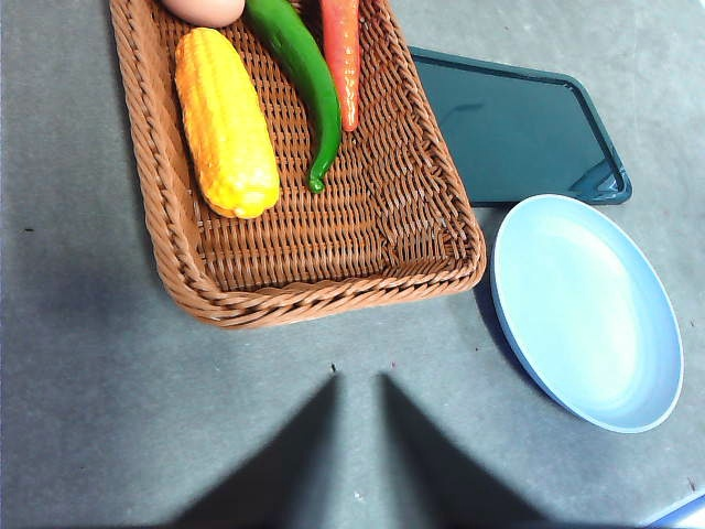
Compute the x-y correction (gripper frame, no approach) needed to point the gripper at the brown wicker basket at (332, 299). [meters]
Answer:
Aligning the claw with the brown wicker basket at (332, 299) in the gripper's own frame takes 0.016 metres left and 0.038 metres down.
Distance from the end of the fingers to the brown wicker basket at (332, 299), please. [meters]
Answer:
The Euclidean distance from the gripper fingertips to the brown wicker basket at (332, 299) is 0.141 metres.
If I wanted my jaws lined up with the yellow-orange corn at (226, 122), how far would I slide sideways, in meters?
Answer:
The horizontal offset in the image from the tool tip to the yellow-orange corn at (226, 122) is 0.075 metres left.
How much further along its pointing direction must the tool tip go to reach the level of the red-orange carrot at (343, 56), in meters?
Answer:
The fingertips would draw level with the red-orange carrot at (343, 56) after a forward move of 0.288 metres.
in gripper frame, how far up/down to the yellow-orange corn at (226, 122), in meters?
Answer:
The up/down offset of the yellow-orange corn at (226, 122) from the tool axis, in the end effector's frame, is 0.048 metres up.
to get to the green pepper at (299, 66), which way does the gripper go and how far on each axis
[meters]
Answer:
Reaching the green pepper at (299, 66) means the fingers travel 0.045 metres left, 0.078 metres up and 0.276 metres forward.
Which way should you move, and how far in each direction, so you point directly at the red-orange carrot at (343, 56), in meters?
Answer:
Aligning the claw with the red-orange carrot at (343, 56) in the gripper's own frame takes 0.014 metres left and 0.085 metres up.
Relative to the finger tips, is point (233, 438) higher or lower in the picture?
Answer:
Point (233, 438) is lower in the picture.
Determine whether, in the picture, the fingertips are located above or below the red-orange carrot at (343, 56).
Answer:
The fingertips appear below the red-orange carrot at (343, 56) in the picture.
